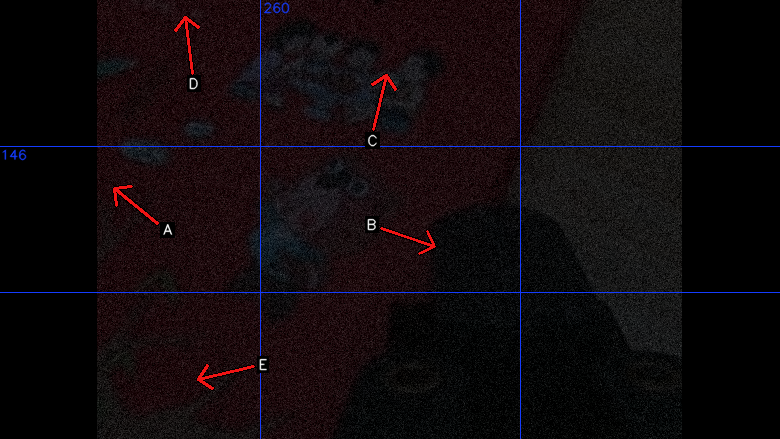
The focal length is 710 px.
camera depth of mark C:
11.3 centimeters
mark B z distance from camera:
8.4 centimeters
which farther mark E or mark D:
mark D
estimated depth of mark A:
10.4 centimeters
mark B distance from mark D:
7.5 centimeters
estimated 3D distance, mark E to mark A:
3.4 centimeters
